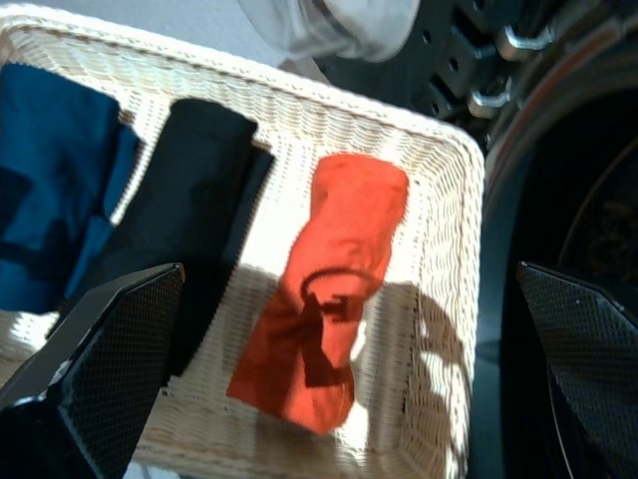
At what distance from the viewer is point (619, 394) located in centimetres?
7.2

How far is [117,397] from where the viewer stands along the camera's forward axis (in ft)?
0.241

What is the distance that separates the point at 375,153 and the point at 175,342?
24.8 cm

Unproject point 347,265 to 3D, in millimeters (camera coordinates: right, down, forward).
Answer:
(26, 23, 338)

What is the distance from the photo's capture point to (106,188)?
0.360 metres

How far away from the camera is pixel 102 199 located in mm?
359

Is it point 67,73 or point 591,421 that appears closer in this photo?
point 591,421

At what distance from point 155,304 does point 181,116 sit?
0.296 metres

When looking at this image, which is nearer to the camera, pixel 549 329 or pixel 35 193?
pixel 549 329

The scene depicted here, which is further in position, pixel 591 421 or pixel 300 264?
pixel 300 264

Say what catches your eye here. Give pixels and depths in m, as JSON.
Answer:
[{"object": "red-orange garment", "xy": [335, 269], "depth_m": 0.335}]

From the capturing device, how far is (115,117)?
35.6 cm

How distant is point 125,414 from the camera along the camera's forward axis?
0.076 metres

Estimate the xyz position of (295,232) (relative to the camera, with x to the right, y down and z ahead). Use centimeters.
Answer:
(-2.1, -0.7, 38.3)

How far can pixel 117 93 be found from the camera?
1.268 feet

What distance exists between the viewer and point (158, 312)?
9.1cm

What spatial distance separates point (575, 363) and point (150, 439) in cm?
31.6

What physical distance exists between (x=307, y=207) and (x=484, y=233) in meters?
0.167
